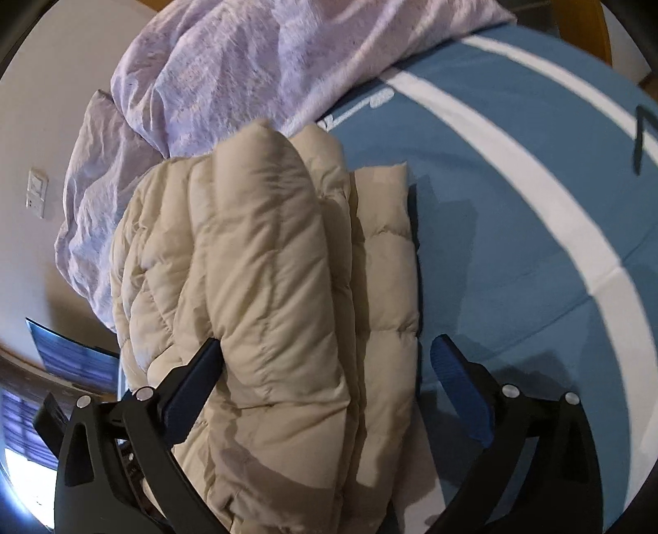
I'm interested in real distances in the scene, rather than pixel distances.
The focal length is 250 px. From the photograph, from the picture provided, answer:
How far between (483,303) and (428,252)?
0.144 feet

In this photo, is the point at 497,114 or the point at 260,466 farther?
the point at 497,114

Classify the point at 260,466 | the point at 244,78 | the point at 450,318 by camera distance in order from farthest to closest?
1. the point at 244,78
2. the point at 450,318
3. the point at 260,466

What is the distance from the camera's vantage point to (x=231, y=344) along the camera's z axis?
0.092 meters

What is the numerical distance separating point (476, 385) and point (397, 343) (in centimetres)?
4.7

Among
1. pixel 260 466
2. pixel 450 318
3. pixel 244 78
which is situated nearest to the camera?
pixel 260 466

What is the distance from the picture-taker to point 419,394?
110mm

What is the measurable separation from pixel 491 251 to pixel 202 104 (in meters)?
0.351

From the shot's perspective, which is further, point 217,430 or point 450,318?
point 450,318

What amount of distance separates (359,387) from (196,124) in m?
0.359

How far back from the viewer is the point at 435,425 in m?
0.098

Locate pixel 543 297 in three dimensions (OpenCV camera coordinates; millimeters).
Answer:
(103, 15, 90)

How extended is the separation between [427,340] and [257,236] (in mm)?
95

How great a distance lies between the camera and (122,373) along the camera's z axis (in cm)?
49.5

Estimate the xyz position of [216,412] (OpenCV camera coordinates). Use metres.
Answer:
(-0.050, 0.065, 0.092)

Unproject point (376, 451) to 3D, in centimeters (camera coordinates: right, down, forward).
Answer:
(2.1, 8.1, 8.9)

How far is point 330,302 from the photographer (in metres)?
0.099

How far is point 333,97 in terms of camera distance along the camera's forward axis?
0.253m

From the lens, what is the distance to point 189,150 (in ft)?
1.037

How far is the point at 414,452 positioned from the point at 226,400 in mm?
93

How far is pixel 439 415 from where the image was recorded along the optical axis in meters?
0.099

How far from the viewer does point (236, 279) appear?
92 mm

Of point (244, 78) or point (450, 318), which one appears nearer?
point (450, 318)
